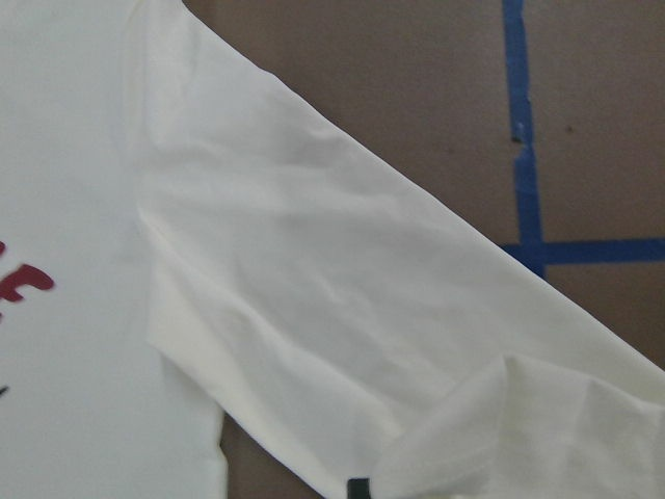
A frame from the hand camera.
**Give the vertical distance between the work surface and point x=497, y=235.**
It's 0.0 in up.

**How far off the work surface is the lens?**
The camera is at 9.4 in.

